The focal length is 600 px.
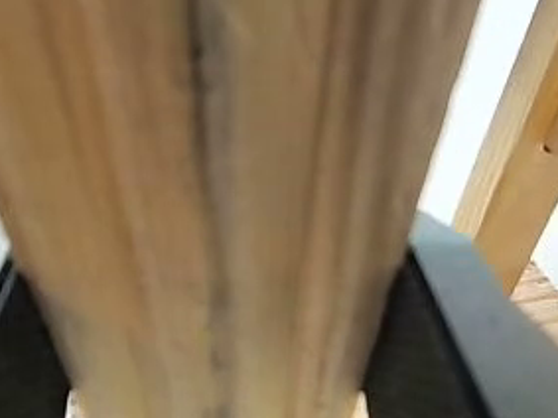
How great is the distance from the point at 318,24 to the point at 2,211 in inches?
1.60

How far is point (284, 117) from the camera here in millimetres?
54

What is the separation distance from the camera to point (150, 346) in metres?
0.07

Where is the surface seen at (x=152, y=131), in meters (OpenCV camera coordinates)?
(-0.012, -0.007, 0.054)

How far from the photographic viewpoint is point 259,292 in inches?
2.66

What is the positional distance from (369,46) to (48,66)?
28mm

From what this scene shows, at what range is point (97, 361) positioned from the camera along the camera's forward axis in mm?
78

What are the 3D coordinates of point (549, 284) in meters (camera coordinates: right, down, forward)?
(0.134, 0.037, 0.311)

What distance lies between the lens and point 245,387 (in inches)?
3.13

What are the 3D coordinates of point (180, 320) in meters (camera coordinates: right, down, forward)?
(-0.012, 0.013, 0.070)

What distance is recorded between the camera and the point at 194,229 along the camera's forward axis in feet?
0.20

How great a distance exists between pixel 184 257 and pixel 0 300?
0.072 feet

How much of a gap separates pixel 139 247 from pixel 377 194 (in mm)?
26

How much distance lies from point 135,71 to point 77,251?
24 millimetres

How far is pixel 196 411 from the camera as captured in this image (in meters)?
0.08

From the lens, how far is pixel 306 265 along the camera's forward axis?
0.218 feet

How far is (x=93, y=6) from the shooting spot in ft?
0.15
